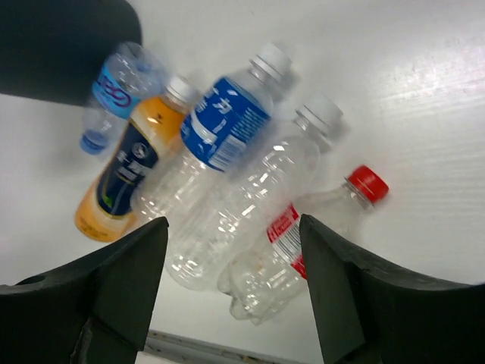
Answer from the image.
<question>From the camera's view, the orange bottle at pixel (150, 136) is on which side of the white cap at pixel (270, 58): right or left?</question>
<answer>left</answer>
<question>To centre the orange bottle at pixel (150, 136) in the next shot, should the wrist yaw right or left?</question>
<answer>left</answer>
